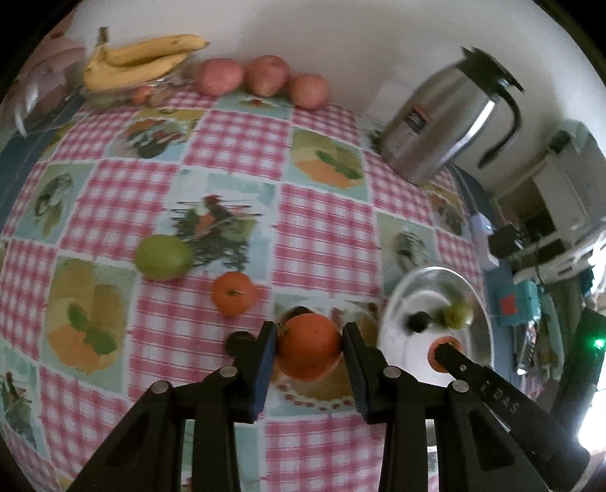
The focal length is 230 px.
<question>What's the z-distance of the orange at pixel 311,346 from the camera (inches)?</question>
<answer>4.3in</answer>
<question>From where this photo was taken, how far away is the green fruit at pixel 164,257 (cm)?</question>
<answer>16.1cm</answer>
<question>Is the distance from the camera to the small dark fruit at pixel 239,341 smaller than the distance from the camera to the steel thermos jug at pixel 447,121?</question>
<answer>yes</answer>
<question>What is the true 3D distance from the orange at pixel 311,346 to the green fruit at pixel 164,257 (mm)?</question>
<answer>136mm</answer>
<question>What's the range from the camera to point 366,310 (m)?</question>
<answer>0.244m</answer>
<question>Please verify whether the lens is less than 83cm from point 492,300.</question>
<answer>yes</answer>
